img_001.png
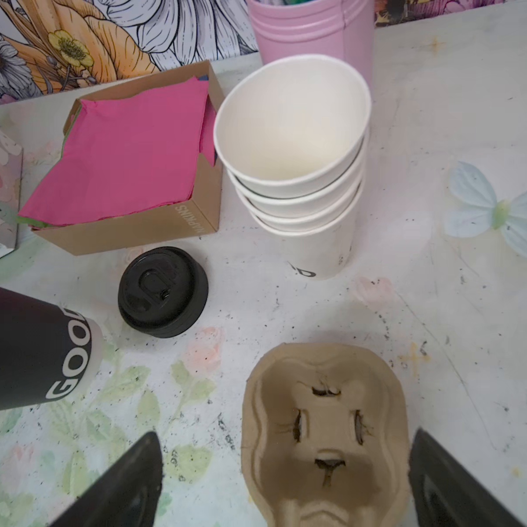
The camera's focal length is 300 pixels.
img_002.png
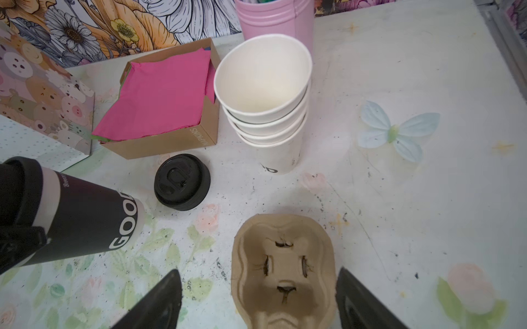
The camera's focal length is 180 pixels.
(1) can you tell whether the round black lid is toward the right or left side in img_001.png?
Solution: left
